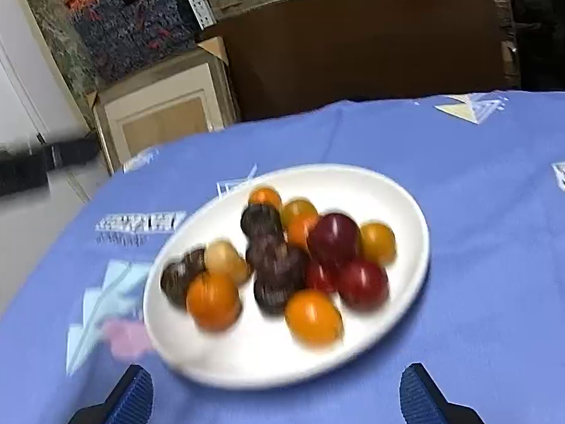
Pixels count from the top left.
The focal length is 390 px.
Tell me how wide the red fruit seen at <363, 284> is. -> Roughly 1.4 inches.
